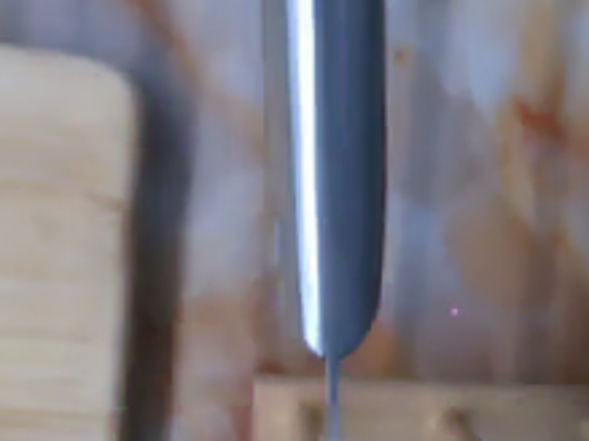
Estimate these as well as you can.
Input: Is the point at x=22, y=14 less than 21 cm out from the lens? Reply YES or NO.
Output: NO
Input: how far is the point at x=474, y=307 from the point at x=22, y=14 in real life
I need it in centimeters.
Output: 15.5 cm
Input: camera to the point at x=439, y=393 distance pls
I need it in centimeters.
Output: 35.4 cm
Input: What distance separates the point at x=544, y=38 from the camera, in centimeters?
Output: 35.5 cm
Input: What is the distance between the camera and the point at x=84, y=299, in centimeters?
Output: 33.7 cm
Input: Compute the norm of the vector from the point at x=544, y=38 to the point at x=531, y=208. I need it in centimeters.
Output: 5.0 cm
